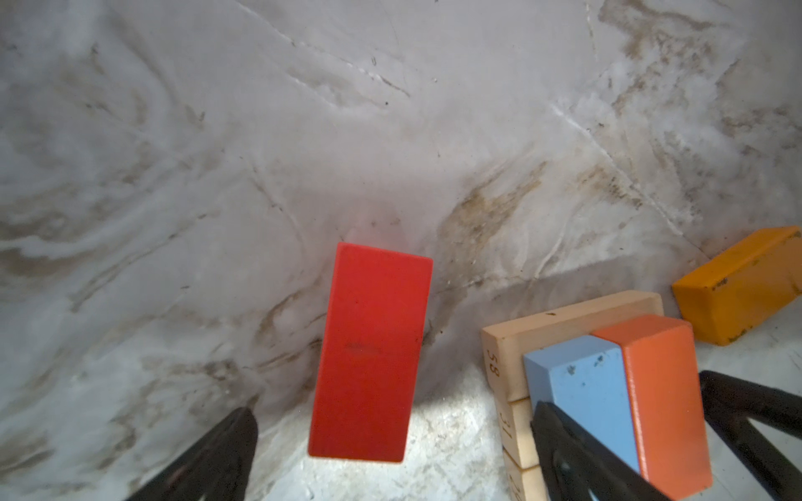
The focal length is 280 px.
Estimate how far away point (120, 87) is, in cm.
9.9
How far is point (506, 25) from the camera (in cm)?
12.0
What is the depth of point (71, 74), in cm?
9.6
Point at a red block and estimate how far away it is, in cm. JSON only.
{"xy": [369, 347], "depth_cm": 9.1}
